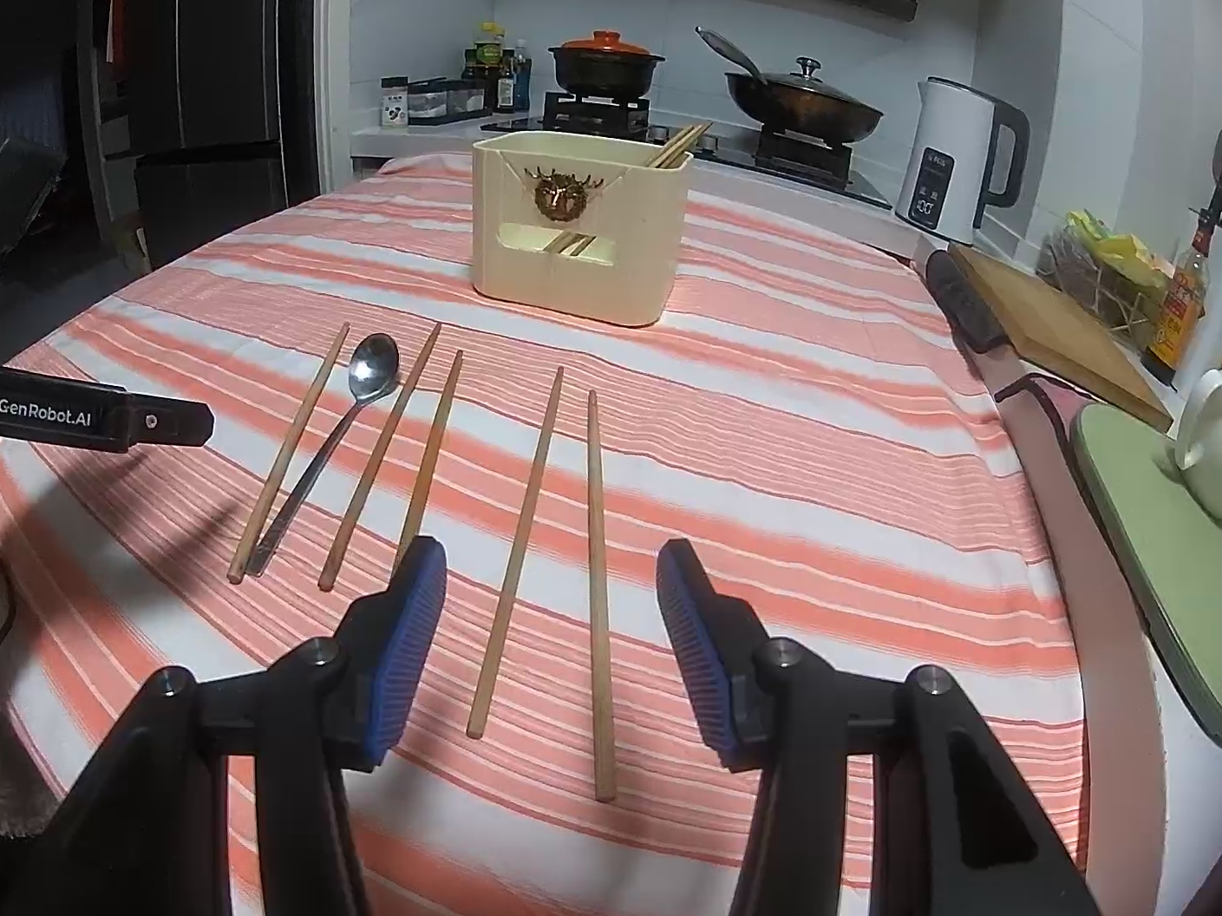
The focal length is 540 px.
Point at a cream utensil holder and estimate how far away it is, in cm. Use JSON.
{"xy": [540, 188], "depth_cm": 36.9}
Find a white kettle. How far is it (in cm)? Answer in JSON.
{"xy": [945, 192], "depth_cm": 57.8}
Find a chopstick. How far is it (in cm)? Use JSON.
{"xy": [550, 415], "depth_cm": 31.1}
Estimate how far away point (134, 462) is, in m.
0.250
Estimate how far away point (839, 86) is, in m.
1.000
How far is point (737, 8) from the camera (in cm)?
99.3
